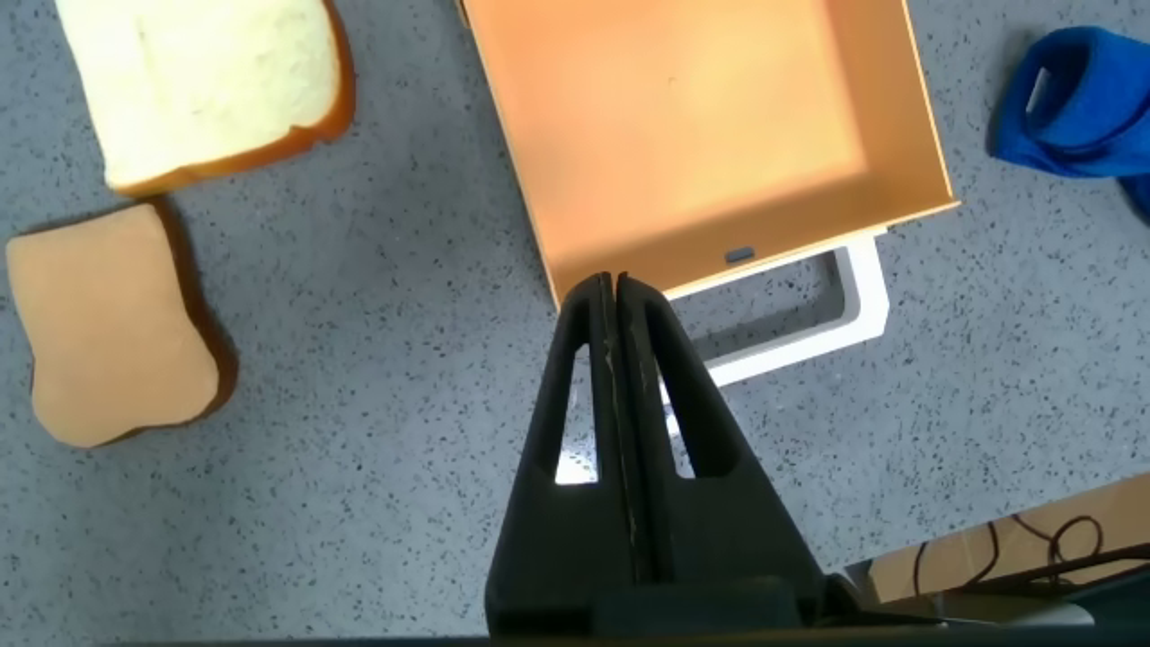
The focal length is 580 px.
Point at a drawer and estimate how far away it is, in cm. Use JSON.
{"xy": [699, 124], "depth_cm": 31.8}
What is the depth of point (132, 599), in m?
0.326
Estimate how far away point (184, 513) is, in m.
0.324
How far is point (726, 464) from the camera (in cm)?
8.0
